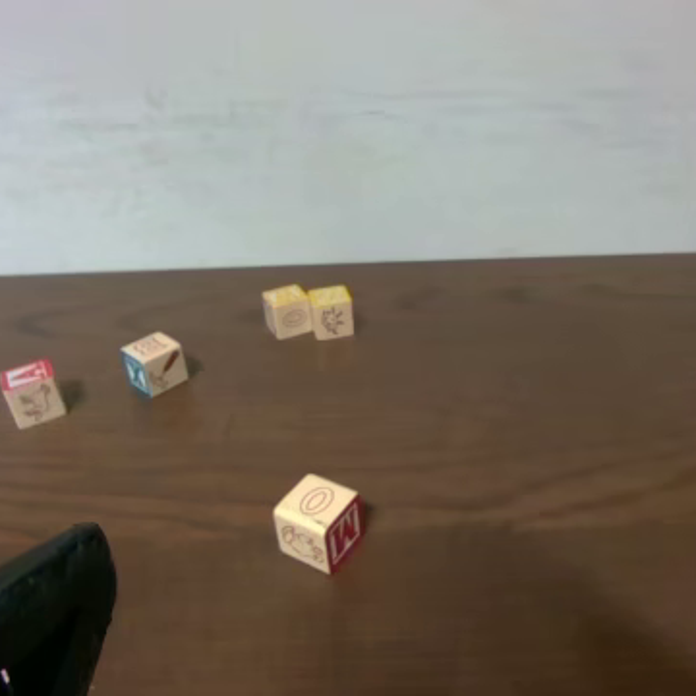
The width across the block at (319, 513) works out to 42 mm.
